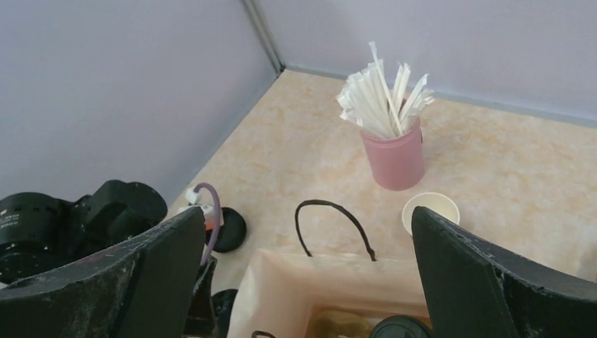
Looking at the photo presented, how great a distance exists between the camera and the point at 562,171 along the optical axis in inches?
24.41

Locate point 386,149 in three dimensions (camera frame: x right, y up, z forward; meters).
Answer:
(0.154, 0.035, 0.615)

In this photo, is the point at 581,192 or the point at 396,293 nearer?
the point at 396,293

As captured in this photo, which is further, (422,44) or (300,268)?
(422,44)

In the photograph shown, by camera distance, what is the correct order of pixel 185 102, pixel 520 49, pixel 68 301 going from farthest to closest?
pixel 185 102, pixel 520 49, pixel 68 301

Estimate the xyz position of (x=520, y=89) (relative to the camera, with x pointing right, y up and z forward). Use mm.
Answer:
(461, 165, 710)

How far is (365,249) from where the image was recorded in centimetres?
66.0

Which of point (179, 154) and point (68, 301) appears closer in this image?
point (68, 301)

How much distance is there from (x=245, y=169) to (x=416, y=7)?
526 millimetres

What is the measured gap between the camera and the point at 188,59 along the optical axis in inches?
34.81

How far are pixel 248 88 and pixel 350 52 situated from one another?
1.070 feet

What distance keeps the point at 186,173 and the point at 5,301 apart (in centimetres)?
96.3

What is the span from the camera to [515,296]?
0.235 feet

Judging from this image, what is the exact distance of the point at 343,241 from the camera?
68.5 cm

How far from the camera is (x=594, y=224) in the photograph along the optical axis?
55.3 centimetres

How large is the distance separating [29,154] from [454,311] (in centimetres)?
80.4

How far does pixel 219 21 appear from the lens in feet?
3.022

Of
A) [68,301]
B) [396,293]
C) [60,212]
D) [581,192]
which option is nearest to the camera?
[68,301]

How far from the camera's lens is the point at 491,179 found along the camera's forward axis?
658mm

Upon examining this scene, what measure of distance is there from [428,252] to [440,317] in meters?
0.022

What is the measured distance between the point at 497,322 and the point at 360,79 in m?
0.564

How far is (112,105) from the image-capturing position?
2.548 feet

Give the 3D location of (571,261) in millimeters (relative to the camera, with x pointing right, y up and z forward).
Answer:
(428, -145, 534)
